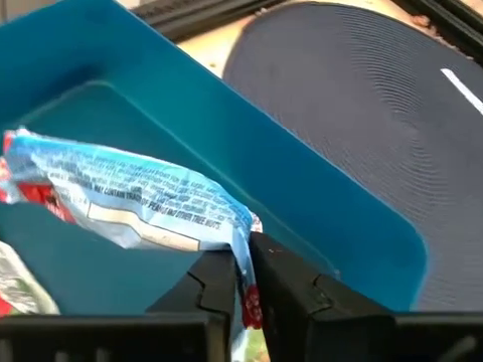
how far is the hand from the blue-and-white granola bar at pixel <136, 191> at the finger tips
approx 3.8 cm
